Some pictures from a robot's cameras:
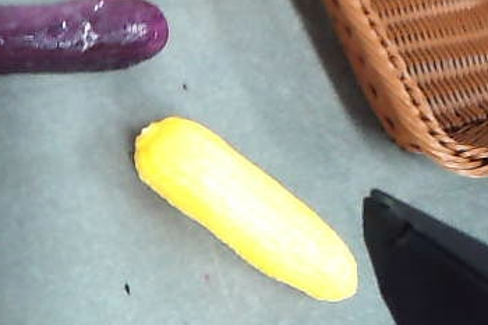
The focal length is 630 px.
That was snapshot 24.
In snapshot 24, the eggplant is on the left.
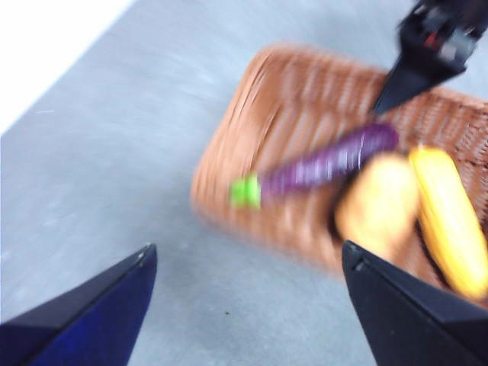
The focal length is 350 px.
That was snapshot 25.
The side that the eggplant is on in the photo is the right.
